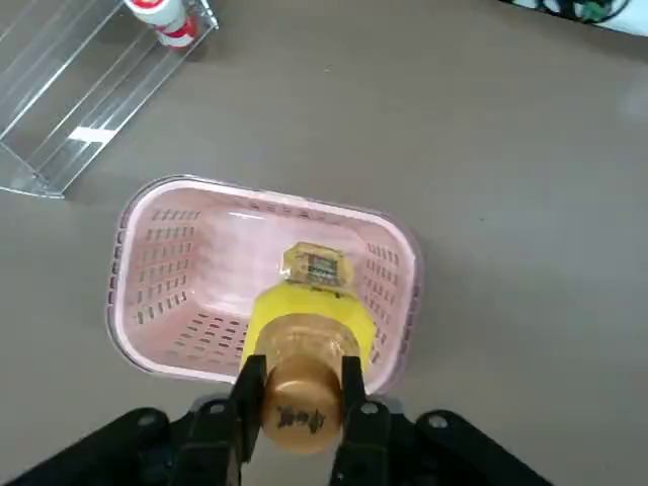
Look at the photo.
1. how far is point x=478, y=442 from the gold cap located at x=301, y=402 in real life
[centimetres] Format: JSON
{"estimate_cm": 6.1}
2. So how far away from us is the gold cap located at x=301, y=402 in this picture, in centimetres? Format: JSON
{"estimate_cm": 13.4}
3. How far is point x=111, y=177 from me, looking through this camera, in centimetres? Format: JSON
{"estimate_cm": 53.5}
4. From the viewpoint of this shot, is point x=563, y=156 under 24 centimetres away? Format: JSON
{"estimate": false}
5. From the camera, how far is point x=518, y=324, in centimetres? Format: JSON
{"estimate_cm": 58.6}
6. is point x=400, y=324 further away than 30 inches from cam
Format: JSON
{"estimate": false}
